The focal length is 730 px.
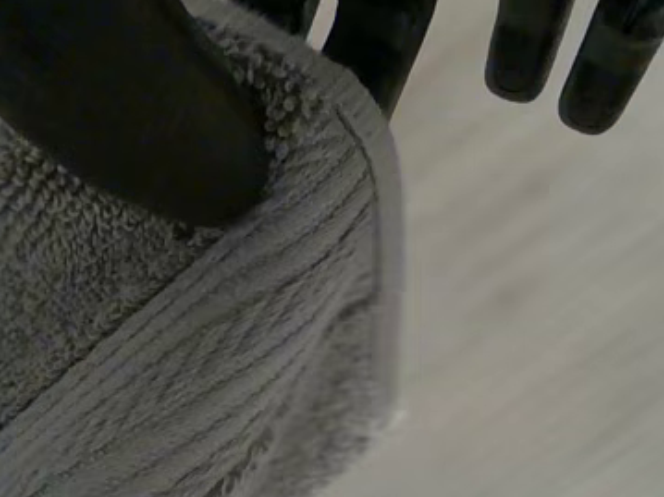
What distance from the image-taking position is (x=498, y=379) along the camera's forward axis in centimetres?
54.8

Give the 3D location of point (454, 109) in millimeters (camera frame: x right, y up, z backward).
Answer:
(98, 111, -595)

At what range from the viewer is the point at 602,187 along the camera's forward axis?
0.553 meters

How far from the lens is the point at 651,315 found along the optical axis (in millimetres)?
527

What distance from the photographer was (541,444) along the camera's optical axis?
532mm

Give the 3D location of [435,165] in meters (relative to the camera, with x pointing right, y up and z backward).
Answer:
(0.082, 0.066, -0.591)

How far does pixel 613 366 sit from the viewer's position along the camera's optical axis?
1.732 feet

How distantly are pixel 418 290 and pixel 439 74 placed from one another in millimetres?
178

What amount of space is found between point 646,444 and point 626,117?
24.1 cm

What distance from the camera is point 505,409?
0.543 meters

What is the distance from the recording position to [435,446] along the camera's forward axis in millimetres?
552

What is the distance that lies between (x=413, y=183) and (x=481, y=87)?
0.093 m

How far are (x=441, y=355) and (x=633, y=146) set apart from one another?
0.211 m

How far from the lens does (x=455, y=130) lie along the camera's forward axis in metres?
0.592

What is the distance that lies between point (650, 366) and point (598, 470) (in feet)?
0.271

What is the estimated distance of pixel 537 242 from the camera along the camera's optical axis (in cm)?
55.8

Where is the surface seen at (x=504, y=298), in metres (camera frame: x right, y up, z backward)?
(0.130, -0.038, -0.558)
